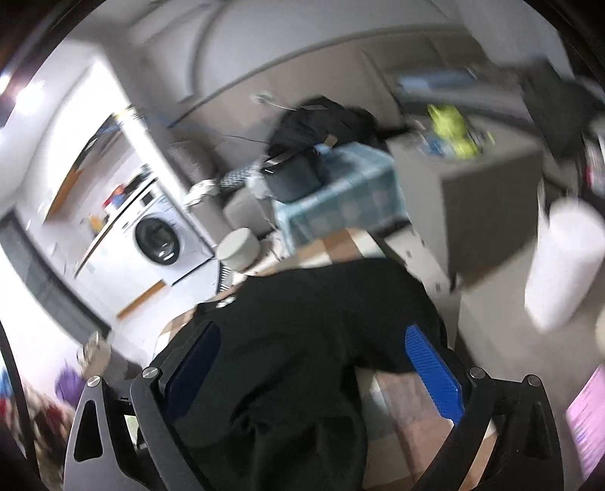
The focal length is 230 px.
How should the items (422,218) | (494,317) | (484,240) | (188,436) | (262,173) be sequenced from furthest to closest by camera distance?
(262,173), (422,218), (484,240), (188,436), (494,317)

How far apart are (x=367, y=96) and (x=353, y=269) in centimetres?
293.1

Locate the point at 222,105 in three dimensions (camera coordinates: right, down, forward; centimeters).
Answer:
(-99.4, -177.4, 205.3)

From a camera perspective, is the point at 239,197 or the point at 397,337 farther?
the point at 239,197

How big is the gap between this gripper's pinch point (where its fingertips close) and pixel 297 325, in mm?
281

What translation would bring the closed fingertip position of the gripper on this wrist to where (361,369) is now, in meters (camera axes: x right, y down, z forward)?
(0.074, 0.120, 0.172)

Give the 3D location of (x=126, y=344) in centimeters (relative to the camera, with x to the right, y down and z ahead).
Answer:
(-200.9, 90.8, 181.3)

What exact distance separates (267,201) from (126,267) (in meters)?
1.84

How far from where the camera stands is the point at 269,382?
33.4cm

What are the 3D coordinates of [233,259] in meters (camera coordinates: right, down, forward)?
(-0.540, -0.013, 1.592)

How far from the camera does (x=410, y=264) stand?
1004 mm

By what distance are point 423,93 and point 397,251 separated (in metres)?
2.04

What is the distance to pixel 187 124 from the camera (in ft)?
6.67

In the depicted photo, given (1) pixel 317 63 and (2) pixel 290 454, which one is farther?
(1) pixel 317 63

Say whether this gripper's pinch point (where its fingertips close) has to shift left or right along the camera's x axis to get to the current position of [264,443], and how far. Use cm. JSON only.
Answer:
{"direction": "left", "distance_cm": 6.3}

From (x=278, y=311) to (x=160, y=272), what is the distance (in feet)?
7.09

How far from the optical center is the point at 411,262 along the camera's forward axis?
101.1 centimetres

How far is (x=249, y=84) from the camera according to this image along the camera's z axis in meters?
2.00

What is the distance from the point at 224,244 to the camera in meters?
1.72

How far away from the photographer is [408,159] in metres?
0.67

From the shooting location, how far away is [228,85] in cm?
194.1

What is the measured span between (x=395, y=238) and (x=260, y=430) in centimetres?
110.2

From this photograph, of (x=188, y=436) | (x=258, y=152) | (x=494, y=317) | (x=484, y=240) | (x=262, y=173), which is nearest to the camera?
(x=494, y=317)

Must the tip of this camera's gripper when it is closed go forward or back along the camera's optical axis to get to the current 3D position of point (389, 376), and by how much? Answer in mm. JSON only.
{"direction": "forward", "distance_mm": 144}

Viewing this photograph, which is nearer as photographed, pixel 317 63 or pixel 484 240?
pixel 484 240

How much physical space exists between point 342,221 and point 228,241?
3.309 ft

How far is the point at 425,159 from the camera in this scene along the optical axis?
559mm
